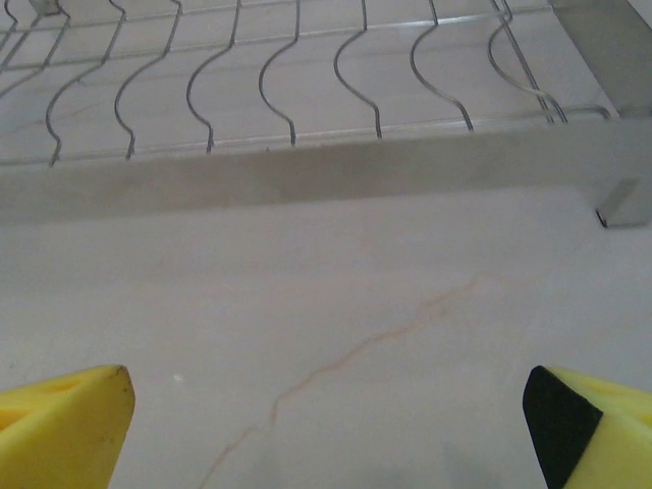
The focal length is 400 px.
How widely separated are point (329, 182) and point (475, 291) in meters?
0.08

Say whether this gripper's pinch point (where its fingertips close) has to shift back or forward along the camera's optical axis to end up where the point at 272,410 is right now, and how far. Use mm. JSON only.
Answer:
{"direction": "forward", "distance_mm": 60}

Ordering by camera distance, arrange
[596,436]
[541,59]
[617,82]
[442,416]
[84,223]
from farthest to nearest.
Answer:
[84,223]
[541,59]
[617,82]
[442,416]
[596,436]

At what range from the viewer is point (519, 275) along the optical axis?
17.3 cm

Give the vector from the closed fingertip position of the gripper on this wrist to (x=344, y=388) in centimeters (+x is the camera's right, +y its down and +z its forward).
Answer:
(0.7, 2.2, 6.2)

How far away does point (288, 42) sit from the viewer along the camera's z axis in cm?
22.8

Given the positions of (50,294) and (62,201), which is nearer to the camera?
(62,201)

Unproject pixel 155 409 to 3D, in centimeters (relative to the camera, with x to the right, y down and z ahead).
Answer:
(-6.7, 6.6, 15.9)

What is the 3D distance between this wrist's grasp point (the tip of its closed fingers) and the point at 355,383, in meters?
0.07

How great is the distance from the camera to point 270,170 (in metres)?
0.14

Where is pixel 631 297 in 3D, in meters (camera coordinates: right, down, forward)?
(0.126, 0.022, 0.162)

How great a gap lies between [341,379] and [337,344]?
0.01 meters

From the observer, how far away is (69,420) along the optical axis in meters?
0.07

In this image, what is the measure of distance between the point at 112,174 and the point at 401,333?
0.418ft

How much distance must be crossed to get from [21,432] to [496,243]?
17.7 centimetres

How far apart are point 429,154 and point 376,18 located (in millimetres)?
133

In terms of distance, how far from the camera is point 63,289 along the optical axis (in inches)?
7.62

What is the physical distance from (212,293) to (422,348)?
96 mm

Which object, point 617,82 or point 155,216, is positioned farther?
point 155,216

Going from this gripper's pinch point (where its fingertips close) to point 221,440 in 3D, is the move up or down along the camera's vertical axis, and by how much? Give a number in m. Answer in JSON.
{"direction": "down", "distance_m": 0.040}

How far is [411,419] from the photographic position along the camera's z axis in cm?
14.7

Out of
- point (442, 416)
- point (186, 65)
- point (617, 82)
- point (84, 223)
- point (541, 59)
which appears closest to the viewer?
point (442, 416)

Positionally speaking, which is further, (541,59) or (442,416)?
(541,59)

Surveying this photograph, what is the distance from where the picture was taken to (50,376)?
0.560 ft

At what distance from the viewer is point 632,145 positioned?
0.14 meters

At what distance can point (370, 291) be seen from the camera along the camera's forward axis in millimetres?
176

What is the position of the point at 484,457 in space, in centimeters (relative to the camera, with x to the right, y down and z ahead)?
(5.6, 7.4, 13.8)
